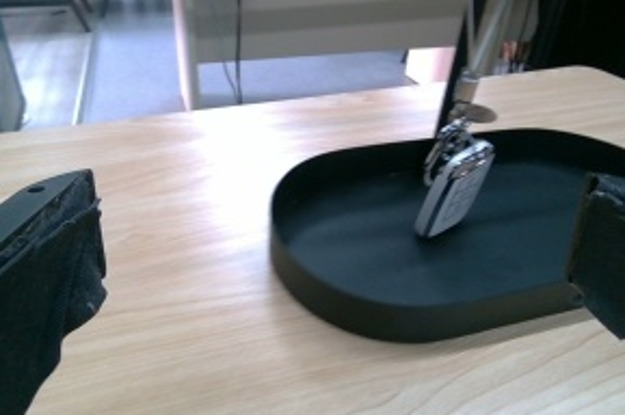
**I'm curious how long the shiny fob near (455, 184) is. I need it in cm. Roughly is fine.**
That's around 7cm.

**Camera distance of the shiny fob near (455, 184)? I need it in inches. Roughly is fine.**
Estimated at 11in.

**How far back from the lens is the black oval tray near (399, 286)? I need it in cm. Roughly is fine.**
Maybe 28cm.

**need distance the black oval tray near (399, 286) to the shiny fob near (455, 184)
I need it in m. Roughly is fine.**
I get 0.07m.

